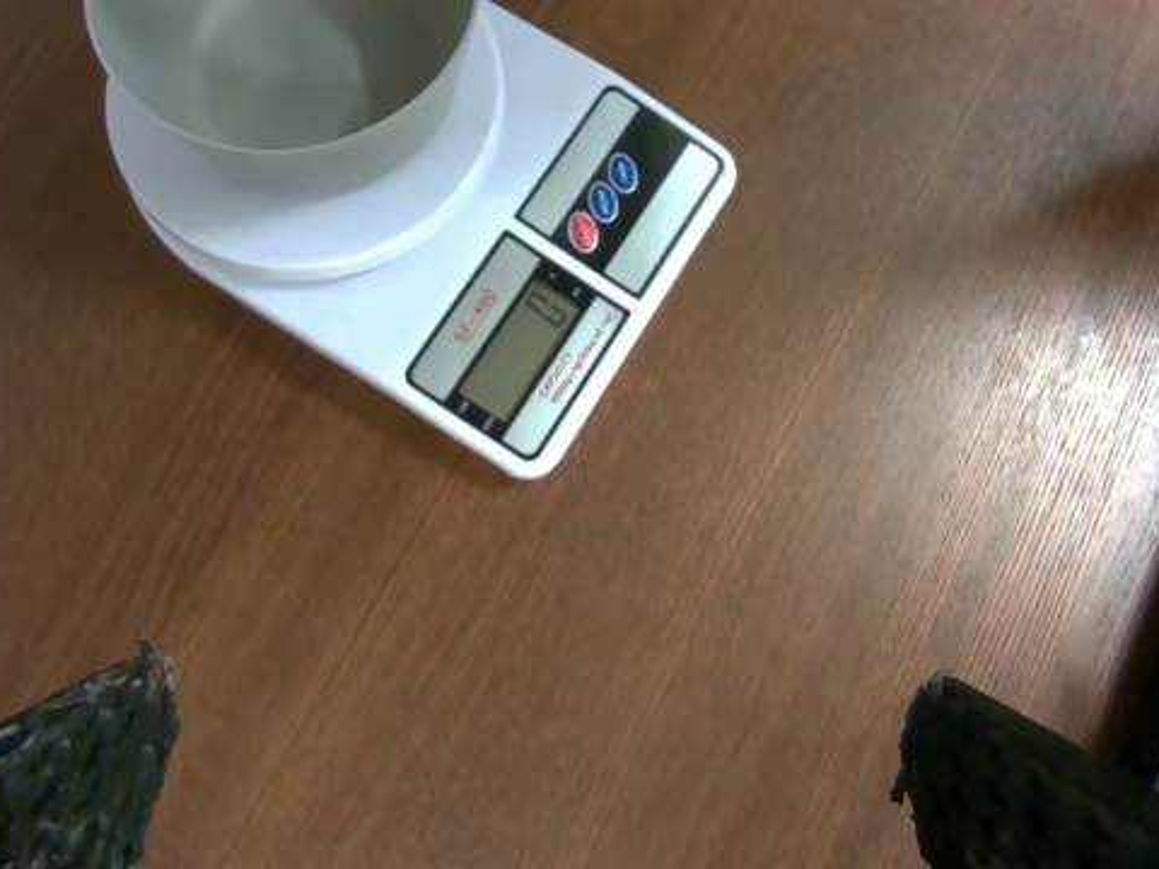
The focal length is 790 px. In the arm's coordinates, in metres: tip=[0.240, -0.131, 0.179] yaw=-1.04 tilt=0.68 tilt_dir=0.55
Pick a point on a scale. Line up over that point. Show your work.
Scale: pixel (472, 276)
Spot straight below the gripper: (555, 647)
Gap right in the image ≈ -0.031 m
Gap up in the image ≈ 0.131 m
Image right, in the arm's axes = (cos(yaw), sin(yaw)) = (cos(-1.04), sin(-1.04)) = (0.506, -0.862)
Image up, in the arm's axes = (-sin(yaw), cos(yaw)) = (0.862, 0.506)
Move = gap right * image right + gap up * image up = -0.031 * (0.506, -0.862) + 0.131 * (0.862, 0.506) = (0.097, 0.093) m
Goal = tip + move = (0.240, -0.131) + (0.097, 0.093) = (0.337, -0.038) m
Length of the move = sqrt(0.097^2 + 0.093^2) = 0.134 m
Lined up already (within 0.02 m)? 0.134 >= 0.02, so no
